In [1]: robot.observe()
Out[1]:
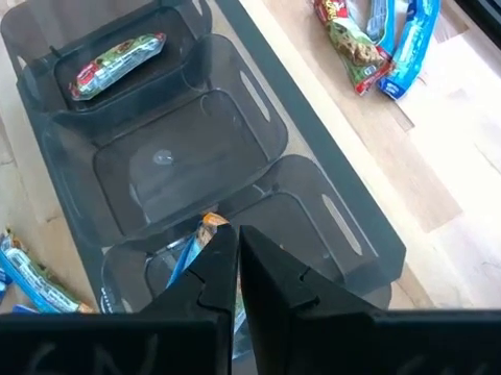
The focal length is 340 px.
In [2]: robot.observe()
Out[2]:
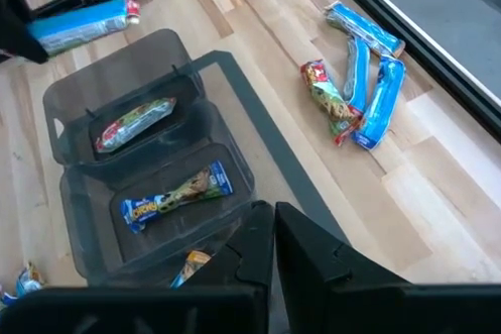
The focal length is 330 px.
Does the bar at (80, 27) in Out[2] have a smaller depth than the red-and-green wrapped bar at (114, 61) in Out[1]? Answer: Yep.
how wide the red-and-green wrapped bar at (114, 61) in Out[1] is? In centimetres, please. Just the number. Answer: 3.6
